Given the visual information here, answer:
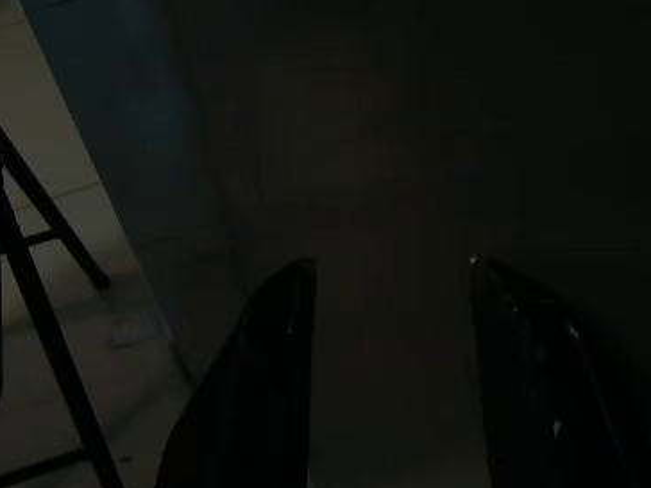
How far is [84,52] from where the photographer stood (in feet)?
2.077

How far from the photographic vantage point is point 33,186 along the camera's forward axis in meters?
0.928

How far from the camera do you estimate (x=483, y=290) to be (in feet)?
0.325

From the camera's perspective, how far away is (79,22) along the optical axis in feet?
2.005

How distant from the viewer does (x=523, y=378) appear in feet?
0.272
